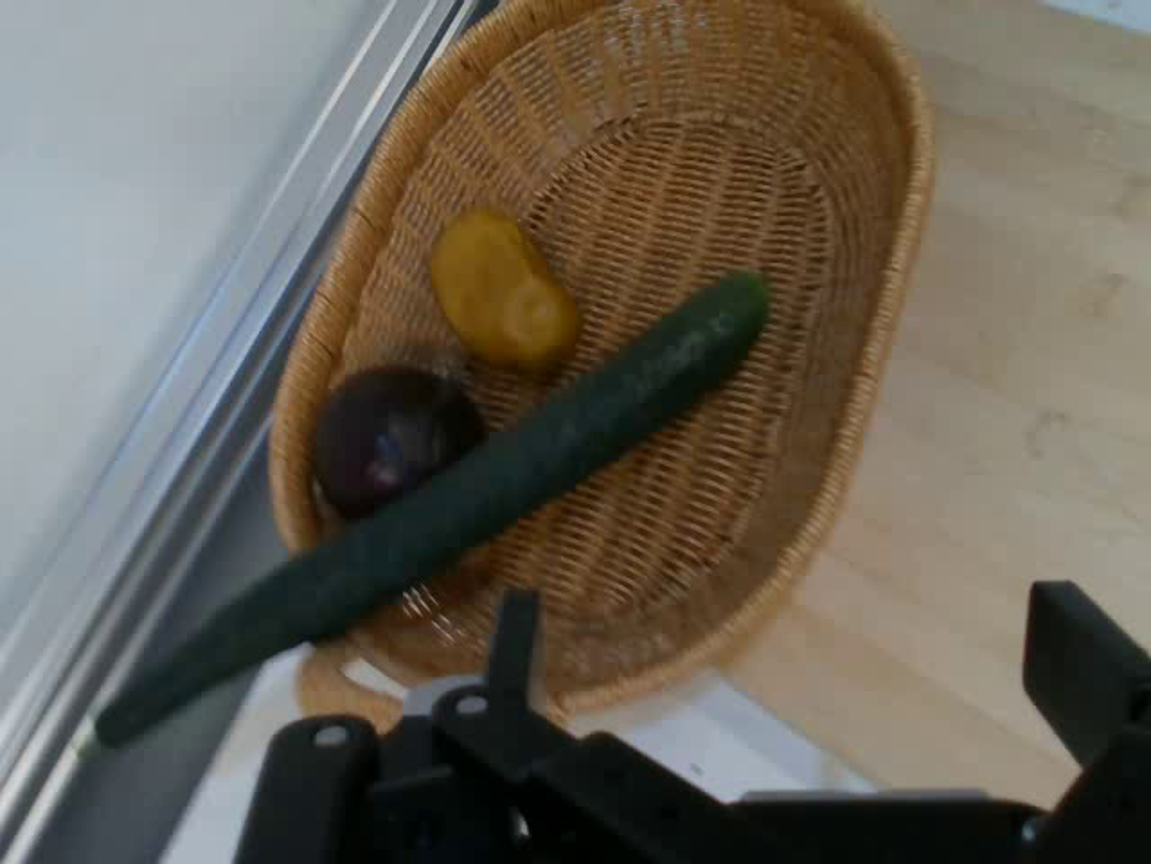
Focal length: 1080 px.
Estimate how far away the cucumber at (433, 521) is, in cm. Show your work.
Physical size ≈ 35.5 cm
Endpoints: (97, 743), (768, 302)
Size in the image = √((768 - 97)² + (743 - 302)²) = 803 px
Depth = focal length × physical size / size in the image = 1080 × 35.5 / 803 = 47.7 cm
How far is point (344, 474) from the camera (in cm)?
47.4
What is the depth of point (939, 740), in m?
0.418
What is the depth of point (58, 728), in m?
0.577
